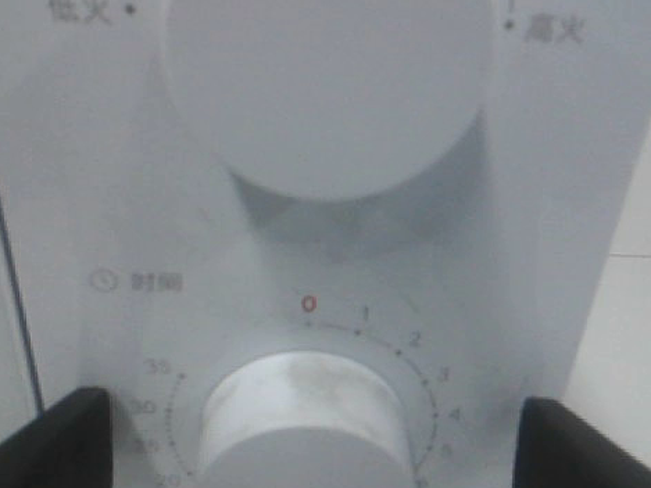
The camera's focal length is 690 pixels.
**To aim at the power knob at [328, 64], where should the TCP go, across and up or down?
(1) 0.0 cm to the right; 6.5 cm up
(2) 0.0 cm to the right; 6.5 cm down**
(1)

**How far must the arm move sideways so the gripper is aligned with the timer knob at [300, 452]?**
0.4 cm to the left.

